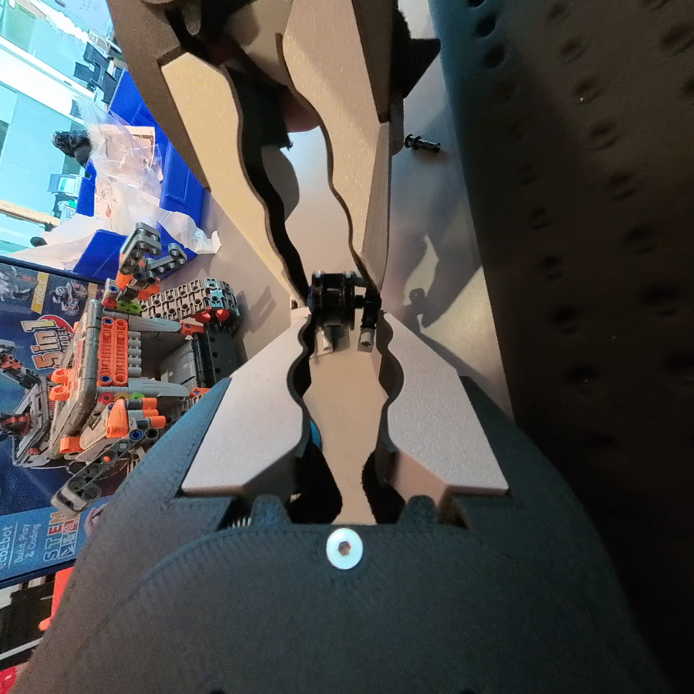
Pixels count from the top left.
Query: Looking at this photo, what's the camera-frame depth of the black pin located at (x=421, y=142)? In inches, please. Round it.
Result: ~7 inches
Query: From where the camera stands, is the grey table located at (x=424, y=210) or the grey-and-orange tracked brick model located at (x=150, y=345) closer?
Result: The grey table
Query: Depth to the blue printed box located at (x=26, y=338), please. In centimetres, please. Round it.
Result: ~31 centimetres
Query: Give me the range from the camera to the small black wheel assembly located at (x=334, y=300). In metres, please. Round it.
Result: ~0.14 metres
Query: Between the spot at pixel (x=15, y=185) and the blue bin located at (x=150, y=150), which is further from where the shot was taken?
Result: The spot at pixel (x=15, y=185)
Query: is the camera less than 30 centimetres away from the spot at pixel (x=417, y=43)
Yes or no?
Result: Yes
